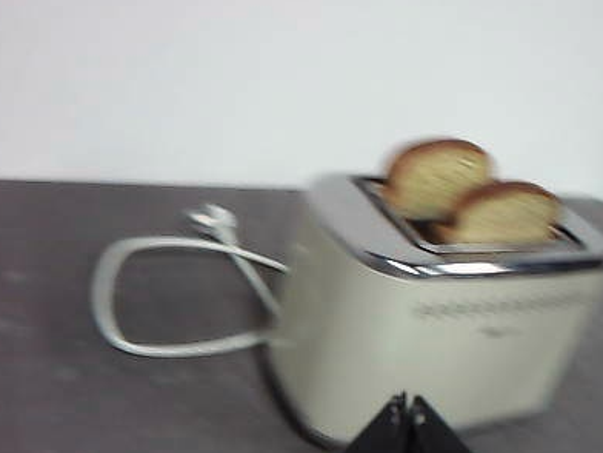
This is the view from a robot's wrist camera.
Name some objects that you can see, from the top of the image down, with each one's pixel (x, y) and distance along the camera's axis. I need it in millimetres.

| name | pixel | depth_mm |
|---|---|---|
| toasted bread slice | [425, 181] | 545 |
| toasted bread slice | [511, 211] | 502 |

